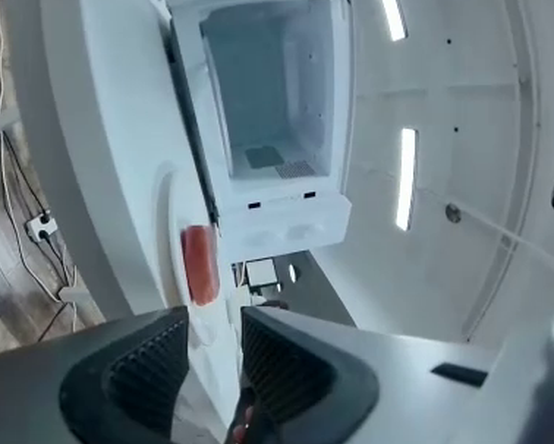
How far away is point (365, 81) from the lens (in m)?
3.60

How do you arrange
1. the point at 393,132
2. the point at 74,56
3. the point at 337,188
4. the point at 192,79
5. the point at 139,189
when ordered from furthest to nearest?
the point at 393,132 > the point at 337,188 > the point at 192,79 > the point at 139,189 > the point at 74,56

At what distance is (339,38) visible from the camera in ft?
0.81

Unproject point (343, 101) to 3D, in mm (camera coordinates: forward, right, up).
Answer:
(308, 106, 173)

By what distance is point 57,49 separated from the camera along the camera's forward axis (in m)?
0.04

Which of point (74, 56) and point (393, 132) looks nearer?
point (74, 56)

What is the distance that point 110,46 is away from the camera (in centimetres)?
7.0

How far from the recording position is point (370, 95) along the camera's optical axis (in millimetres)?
3664

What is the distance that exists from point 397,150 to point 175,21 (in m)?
4.04

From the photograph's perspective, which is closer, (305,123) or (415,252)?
(305,123)

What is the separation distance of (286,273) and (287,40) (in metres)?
5.69

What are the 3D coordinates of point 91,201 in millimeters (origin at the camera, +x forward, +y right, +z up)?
(75, -81, 8)

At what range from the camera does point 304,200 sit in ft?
1.33

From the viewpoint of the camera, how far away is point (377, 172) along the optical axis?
4.07 metres

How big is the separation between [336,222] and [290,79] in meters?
0.33

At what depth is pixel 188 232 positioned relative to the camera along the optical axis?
15.0cm

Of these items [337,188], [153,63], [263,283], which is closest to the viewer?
[153,63]

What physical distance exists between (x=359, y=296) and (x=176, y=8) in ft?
12.47

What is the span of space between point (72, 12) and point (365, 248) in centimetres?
482.9

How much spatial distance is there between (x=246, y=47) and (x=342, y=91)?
10.99 inches

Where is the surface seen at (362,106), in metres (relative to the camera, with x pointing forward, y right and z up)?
(3.924, 1.714, 2.114)

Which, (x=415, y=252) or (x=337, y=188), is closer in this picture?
(x=337, y=188)

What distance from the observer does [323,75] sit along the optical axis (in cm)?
31.1
